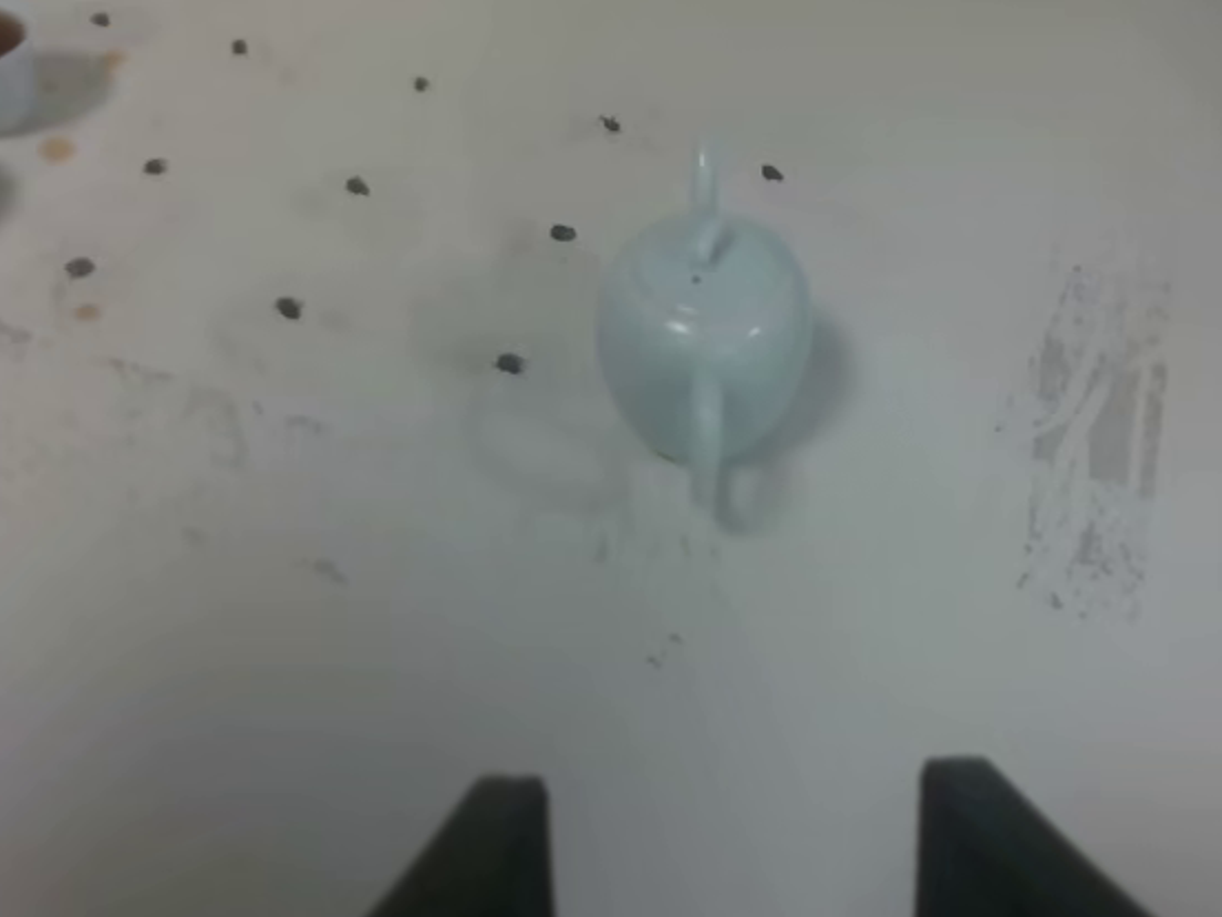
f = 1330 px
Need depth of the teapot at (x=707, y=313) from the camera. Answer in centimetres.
Around 40.0 cm.
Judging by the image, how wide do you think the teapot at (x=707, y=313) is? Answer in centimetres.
Around 7.0 cm.
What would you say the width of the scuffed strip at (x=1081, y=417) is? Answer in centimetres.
Around 5.5 cm.
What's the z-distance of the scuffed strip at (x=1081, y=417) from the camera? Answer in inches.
Around 18.7 in.
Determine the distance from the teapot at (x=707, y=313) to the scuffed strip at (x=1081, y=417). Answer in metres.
Around 0.157 m.
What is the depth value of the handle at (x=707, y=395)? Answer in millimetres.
Around 401 mm.
